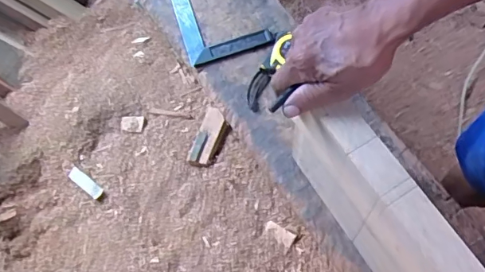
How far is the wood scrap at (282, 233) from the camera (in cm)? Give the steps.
Endpoints: (264, 226), (294, 242)
True span ≈ 5.5 cm
Apparent span = √((294 − 264)² + (242 − 226)²) = 34 px
Focal length ≈ 480 px
Distance = focal length × true span ÷ apparent span = 480 × 5.5 ÷ 34 = 77.6 cm
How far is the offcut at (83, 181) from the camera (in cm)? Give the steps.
Endpoints: (70, 170), (102, 197)
True span ≈ 7.9 cm
Apparent span = √((102 − 70)² + (197 − 170)²) = 42 px
Distance = focal length × true span ÷ apparent span = 480 × 7.9 ÷ 42 = 90.3 cm
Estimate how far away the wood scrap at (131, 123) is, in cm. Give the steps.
Endpoints: (120, 124), (145, 124)
True span ≈ 5.3 cm
Apparent span = 145 − 120 = 25 px
Distance = focal length × true span ÷ apparent span = 480 × 5.3 ÷ 25 = 101.8 cm
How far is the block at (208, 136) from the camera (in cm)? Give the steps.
Endpoints: (220, 110), (197, 166)
True span ≈ 11.3 cm
Apparent span = √((220 − 197)² + (166 − 110)²) = 61 px
Distance = focal length × true span ÷ apparent span = 480 × 11.3 ÷ 61 = 88.9 cm
